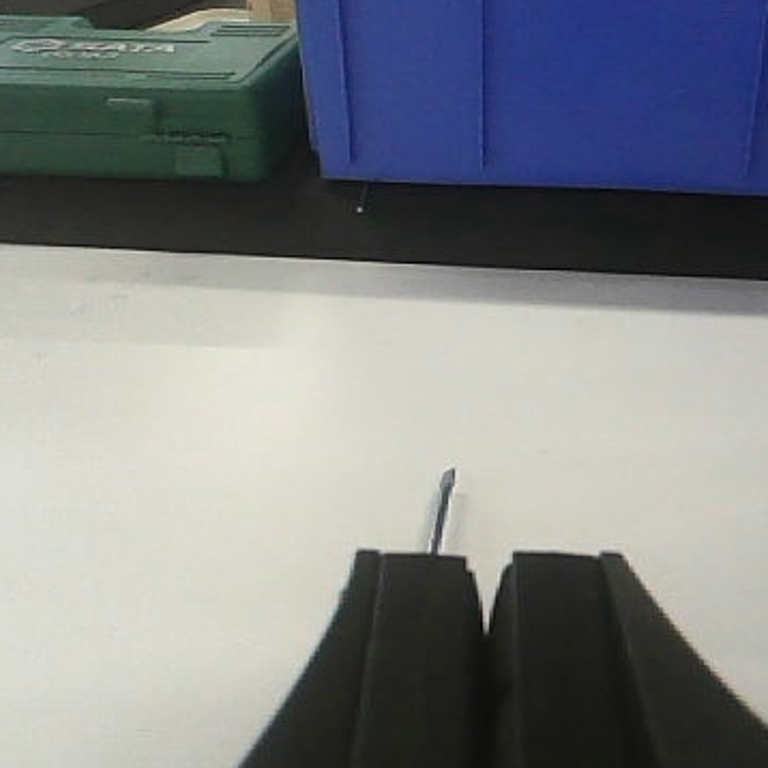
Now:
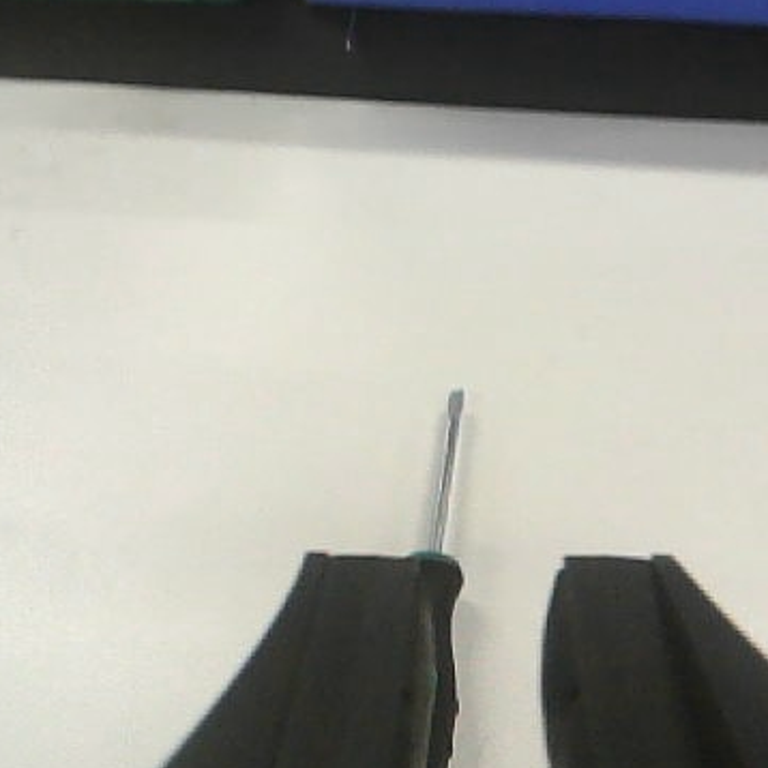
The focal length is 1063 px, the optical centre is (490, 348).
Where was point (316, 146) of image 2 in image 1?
[326, 294]
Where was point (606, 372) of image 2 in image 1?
[595, 464]
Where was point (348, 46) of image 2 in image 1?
[359, 211]
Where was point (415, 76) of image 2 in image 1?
[419, 239]
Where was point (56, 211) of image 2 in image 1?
[81, 340]
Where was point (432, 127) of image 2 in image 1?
[433, 280]
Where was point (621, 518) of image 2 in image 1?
hidden
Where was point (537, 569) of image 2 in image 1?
hidden
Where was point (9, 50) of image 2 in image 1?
[50, 219]
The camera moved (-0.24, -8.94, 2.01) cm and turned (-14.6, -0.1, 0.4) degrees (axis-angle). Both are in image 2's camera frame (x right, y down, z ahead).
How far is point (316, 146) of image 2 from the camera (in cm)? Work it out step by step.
Same point in image 1: (326, 294)
Lens distortion: small
With the camera's turn undone = (326, 294) rotated by (14.6, 0.1, -0.4) degrees = (319, 14)
Disparity in y = 14 - 146 = -132 px
Pixels from centre = 14 - 348 = -334 px
Depth = (focal length * move down - pixels from centre * move ahead) / disparity = (1063 * (-8.94) - (-334) * 2.01) / (-132) = (-9503.22 - (-671.34)) / (-132) = -8831.88 / (-132) = 66.9 cm
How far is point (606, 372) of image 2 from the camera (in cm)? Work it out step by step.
Same point in image 1: (595, 464)
Lens distortion: small
With the camera's turn undone = (595, 464) rotated by (14.6, 0.1, -0.4) degrees = (597, 191)
Disparity in y = 191 - 372 = -181 px
Pixels from centre = 191 - 348 = -157 px
Depth = (focal length * move down - pixels from centre * move ahead) / disparity = (1063 * (-8.94) - (-157) * 2.01) / (-181) = (-9503.22 - (-315.57)) / (-181) = -9187.65 / (-181) = 50.8 cm
